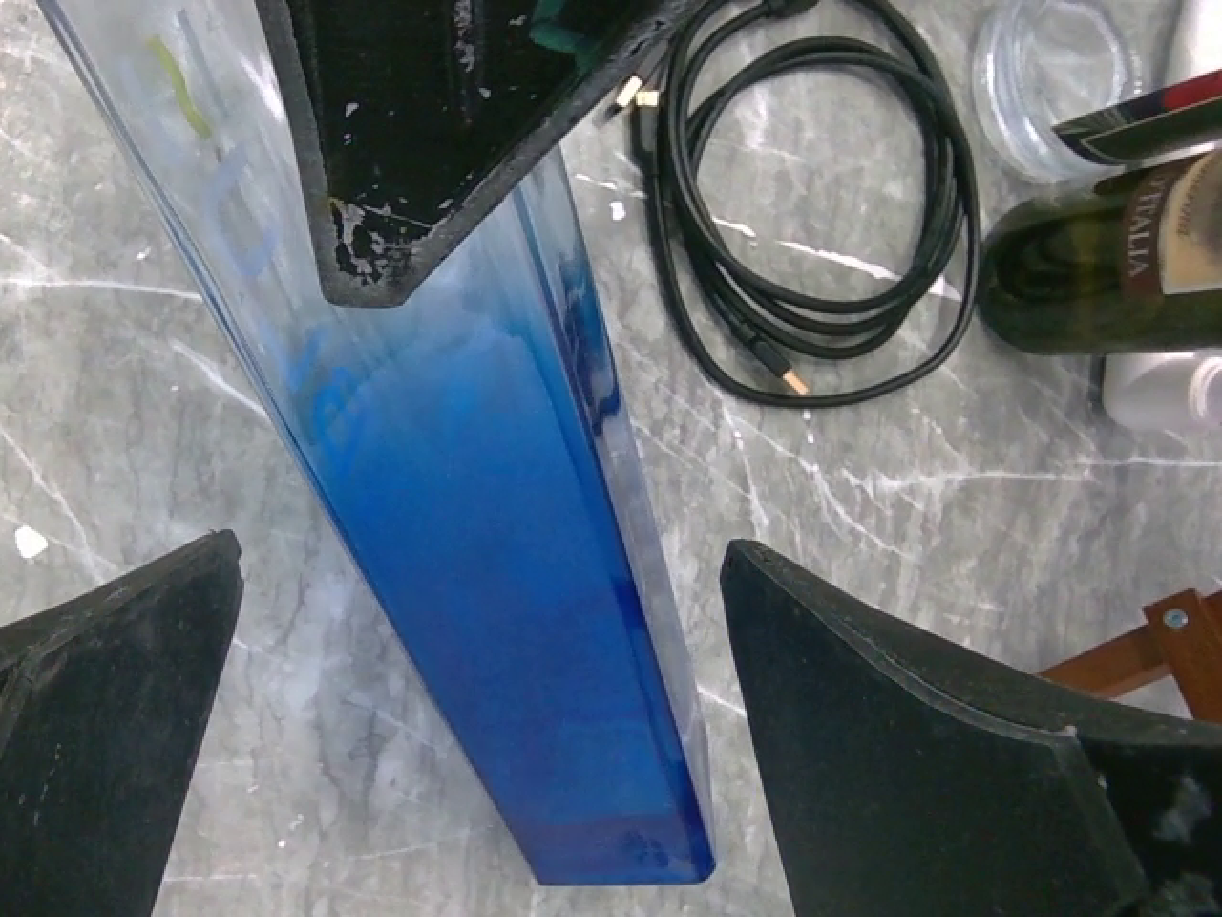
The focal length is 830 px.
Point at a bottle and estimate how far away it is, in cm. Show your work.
Location: (1137, 266)
Edge pixels: (1138, 170), (1146, 349)
Apparent size = √((1146 - 1138)² + (349 - 170)²) = 179 px
True size ≈ 7.0 cm
Distance = focal length × true size / apparent size = 830 × 7.0 / 179 = 32.5 cm
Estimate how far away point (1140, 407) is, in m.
0.389
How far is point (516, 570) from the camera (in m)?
0.175
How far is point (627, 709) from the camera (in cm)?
19.9
